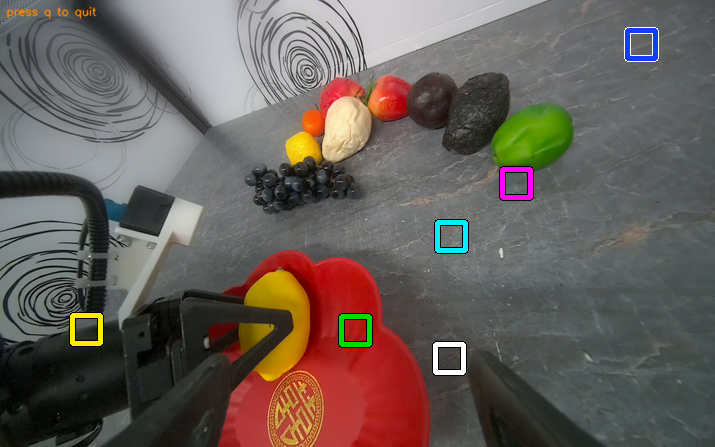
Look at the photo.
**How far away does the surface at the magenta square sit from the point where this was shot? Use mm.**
Approximately 244mm

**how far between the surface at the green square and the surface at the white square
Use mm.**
Approximately 79mm

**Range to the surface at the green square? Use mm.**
Approximately 224mm

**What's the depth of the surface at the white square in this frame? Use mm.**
Approximately 194mm

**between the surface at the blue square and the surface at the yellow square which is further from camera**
The surface at the blue square

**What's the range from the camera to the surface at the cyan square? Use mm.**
Approximately 245mm

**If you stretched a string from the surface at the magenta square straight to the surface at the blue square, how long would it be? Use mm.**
Approximately 197mm

